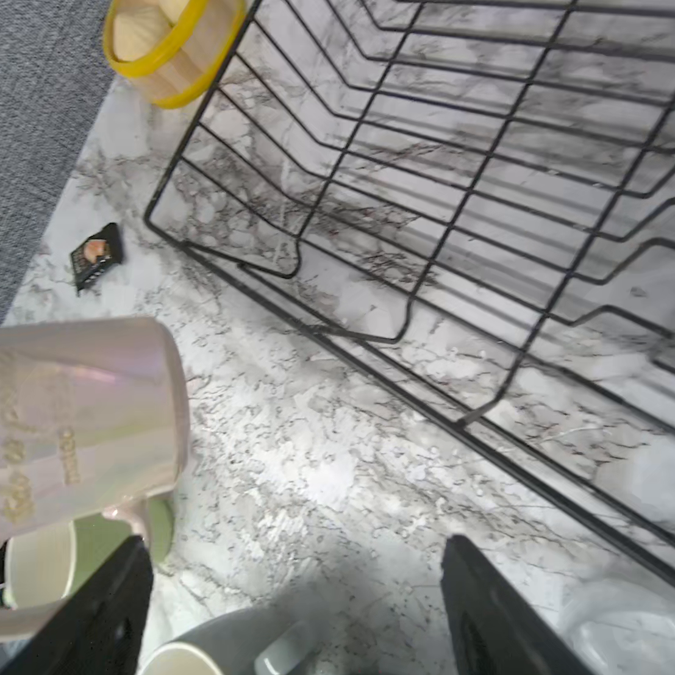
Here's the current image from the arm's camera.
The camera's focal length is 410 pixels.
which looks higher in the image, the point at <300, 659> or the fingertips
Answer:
the fingertips
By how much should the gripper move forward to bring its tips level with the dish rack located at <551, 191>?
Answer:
~22.3 centimeters
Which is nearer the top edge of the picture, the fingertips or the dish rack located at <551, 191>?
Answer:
the dish rack located at <551, 191>
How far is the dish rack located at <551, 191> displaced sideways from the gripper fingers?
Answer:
17.0 centimeters right
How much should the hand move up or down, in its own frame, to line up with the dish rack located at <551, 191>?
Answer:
4.4 centimeters up
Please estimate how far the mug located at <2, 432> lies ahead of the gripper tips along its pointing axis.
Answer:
~5.6 centimeters
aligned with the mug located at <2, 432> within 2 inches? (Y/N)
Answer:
N
